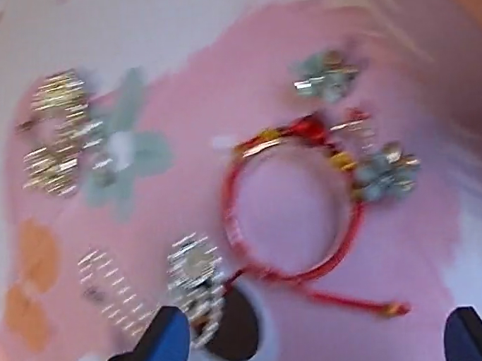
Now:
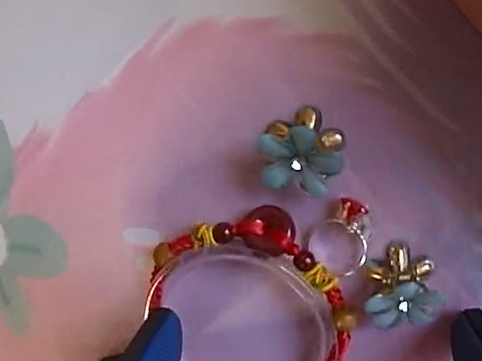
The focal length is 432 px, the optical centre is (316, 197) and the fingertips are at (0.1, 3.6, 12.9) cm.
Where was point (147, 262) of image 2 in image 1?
[227, 158]
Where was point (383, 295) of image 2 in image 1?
[383, 179]
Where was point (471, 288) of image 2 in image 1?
[451, 183]
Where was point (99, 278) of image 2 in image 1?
[192, 172]
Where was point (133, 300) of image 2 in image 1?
[213, 187]
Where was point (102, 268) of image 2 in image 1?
[195, 165]
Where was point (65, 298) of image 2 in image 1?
[166, 190]
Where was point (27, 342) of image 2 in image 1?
[131, 227]
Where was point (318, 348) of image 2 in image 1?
[340, 221]
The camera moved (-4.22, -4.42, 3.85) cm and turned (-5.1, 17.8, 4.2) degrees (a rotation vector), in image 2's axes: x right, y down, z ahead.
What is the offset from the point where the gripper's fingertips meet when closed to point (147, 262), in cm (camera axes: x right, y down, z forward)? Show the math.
Match in image 1: (227, 158)
Lens distortion: significant, but it mostly cancels in the depth
Without the rotation = (227, 158) rotated by (5.1, -17.8, -4.2) degrees = (65, 124)
Shift in y = 124 - 262 = -138 px
Pixels from centre = 124 - 197 = -73 px
Depth = (focal length × move down - pixels from centre × move ahead) / shift = (432 × (-4.42) - (-73) × 3.85) / (-138) = (-1909.44 - (-281.05)) / (-138) = -1628.39 / (-138) = 11.8 cm
Right of the camera ≈ -4.9 cm
Down from the camera ≈ 1.9 cm
From the fingertips = (right, down, depth) - fingertips = (-4.9, 1.9, 11.8) - (0.1, 3.6, 12.9) = (-5.0, -1.7, -1.1) cm
Would closing now pinch that exact spot? no
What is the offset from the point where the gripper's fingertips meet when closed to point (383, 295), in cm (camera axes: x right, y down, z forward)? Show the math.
Match in image 1: (383, 179)
Lens distortion: small
Without the rotation = (383, 179) rotated by (5.1, -17.8, -4.2) degrees = (245, 140)
Shift in y = 140 - 295 = -155 px
Pixels from centre = 140 - 197 = -57 px
Depth = (focal length × move down - pixels from centre × move ahead) / shift = (432 × (-4.42) - (-57) × 3.85) / (-155) = (-1909.44 - (-219.45)) / (-155) = -1689.99 / (-155) = 10.9 cm
Right of the camera = (x - centre x) × depth / focal length = (383 - 316) × 10.9 / 432 = 1.7 cm
Down from the camera = (y - centre y) × depth / focal length = (295 - 197) × 10.9 / 432 = 2.5 cm
From the fingertips = (right, down, depth) - fingertips = (1.7, 2.5, 10.9) - (0.1, 3.6, 12.9) = (1.6, -1.1, -2.0) cm
Would closing now pinch that exact spot? maybe
